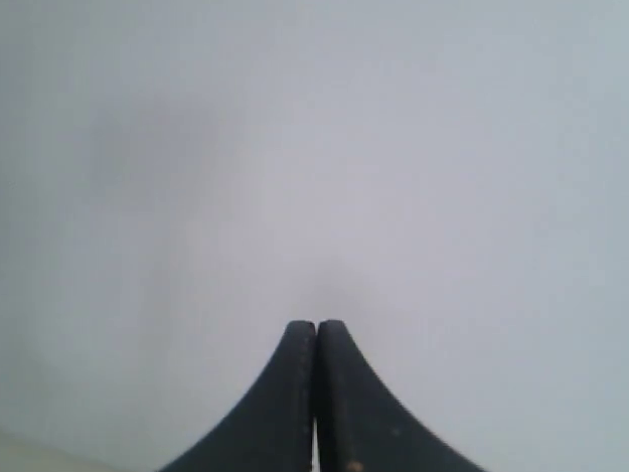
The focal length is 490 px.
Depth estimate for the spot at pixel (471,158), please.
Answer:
~50.6 centimeters
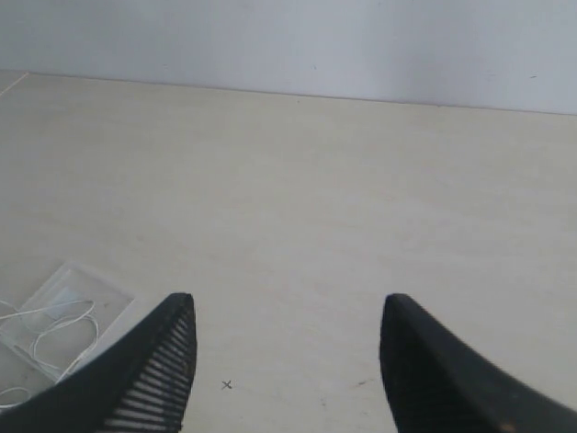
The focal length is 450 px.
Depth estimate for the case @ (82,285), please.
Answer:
~49.0 centimeters
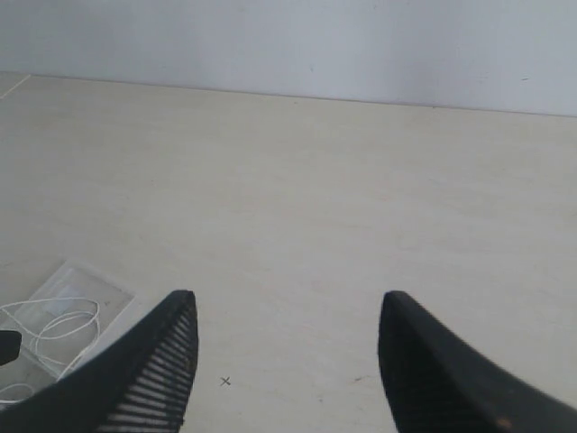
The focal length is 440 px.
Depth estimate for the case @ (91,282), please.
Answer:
~48.6 centimeters
